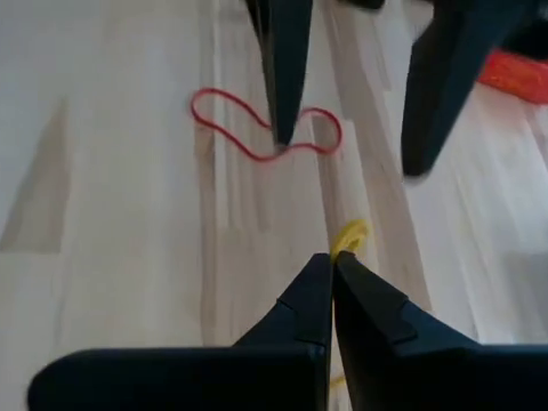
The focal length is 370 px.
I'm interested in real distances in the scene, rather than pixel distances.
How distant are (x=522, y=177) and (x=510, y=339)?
0.631ft

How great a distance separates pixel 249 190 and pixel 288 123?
182mm

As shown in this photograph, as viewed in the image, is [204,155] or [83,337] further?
[204,155]

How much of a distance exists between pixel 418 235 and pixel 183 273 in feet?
0.666

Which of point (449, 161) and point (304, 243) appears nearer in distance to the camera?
point (304, 243)

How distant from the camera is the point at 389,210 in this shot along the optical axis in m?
0.323

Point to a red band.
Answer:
(260, 122)

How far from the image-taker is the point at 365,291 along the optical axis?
0.076 metres

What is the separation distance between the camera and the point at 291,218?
289 millimetres

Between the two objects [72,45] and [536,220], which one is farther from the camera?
[536,220]

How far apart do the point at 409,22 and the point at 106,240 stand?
0.428 meters

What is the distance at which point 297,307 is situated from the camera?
70mm

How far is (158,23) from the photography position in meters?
0.324

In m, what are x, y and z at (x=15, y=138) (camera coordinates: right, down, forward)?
(-0.166, -0.043, 0.249)

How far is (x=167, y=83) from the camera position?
30.2 cm

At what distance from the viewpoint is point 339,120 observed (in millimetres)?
346

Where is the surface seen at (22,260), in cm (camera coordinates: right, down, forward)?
(-14.5, 3.2, 22.3)

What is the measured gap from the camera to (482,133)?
41.0 centimetres
